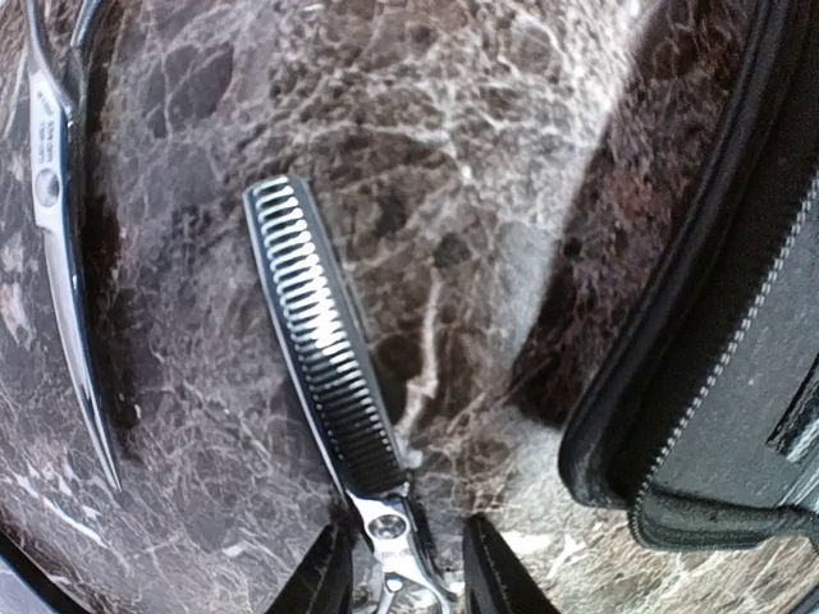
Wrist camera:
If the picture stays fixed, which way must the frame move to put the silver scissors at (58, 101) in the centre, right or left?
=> left
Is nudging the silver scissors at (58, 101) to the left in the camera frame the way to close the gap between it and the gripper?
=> no
